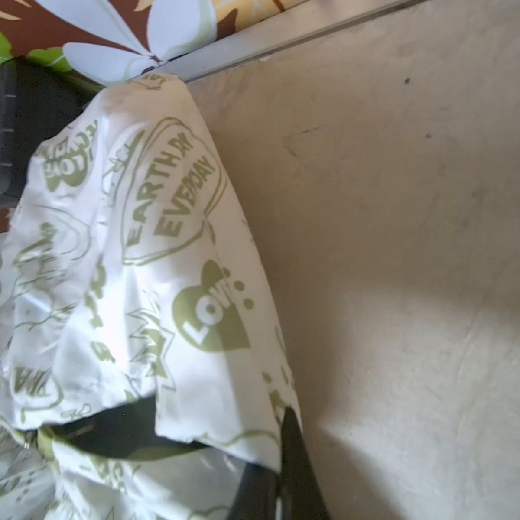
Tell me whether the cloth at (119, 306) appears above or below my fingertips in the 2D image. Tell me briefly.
In the 2D image, the cloth at (119, 306) is above the fingertips.
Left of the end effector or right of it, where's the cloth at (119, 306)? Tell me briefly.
Left, I think.
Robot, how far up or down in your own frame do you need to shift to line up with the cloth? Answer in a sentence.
Jog 21 mm up.
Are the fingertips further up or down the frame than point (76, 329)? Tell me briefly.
The fingertips are further down in the frame.
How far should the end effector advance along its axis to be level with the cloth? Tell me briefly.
32 mm more.
